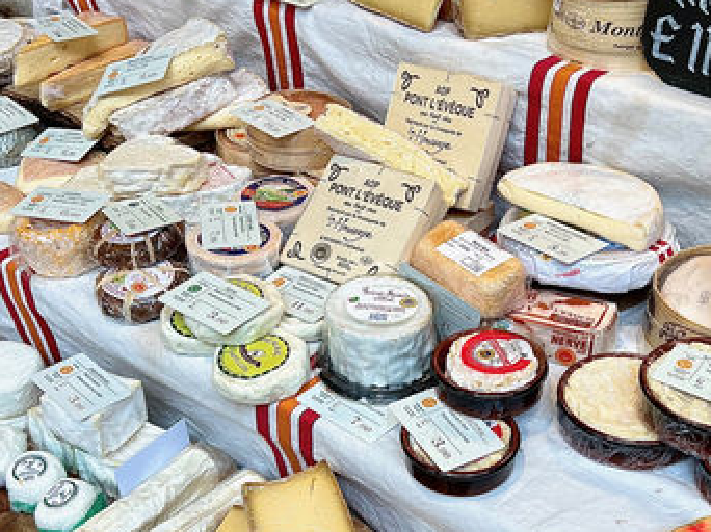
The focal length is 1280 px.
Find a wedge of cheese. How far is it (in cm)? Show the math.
Location: (589, 200)
Edge pixels: (502, 177), (662, 221)
Apparent size = √((662 - 502)² + (221 - 177)²) = 166 px
True size ≈ 13.9 cm
Depth = focal length × true size / apparent size = 1280 × 13.9 / 166 = 107.2 cm
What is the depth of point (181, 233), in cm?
117.0
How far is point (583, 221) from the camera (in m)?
1.05
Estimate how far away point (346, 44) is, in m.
1.31
